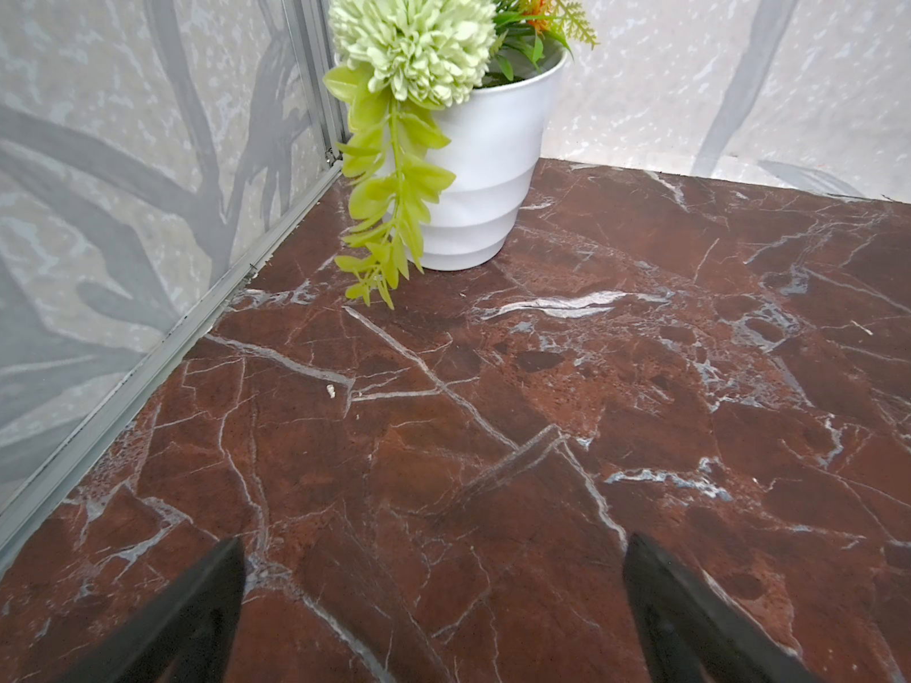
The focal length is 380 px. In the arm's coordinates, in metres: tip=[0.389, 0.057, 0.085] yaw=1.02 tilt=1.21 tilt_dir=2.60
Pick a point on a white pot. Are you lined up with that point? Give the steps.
White pot: at (485, 177)
Where the gripper would land if lowered straight down: (436, 614)
Offset right in the picture ≈ 0.031 m
Offset up in the picture ≈ 0.176 m
Picture right, in the arm's axes = (cos(yaw), sin(yaw)) = (cos(1.02), sin(1.02)) = (0.523, 0.852)
Picture up, in the arm's axes = (-sin(yaw), cos(yaw)) = (-0.852, 0.523)
Move = offset right × picture right + offset up × picture up = 0.031 × (0.523, 0.852) + 0.176 × (-0.852, 0.523) = (-0.134, 0.118) m
Target = tip + move = (0.389, 0.057) + (-0.134, 0.118) = (0.255, 0.175) m
Distance to move = √((-0.134)² + 0.118²) = 0.179 m
Lined up (within 0.02 m)? 0.179 ≥ 0.02, so no
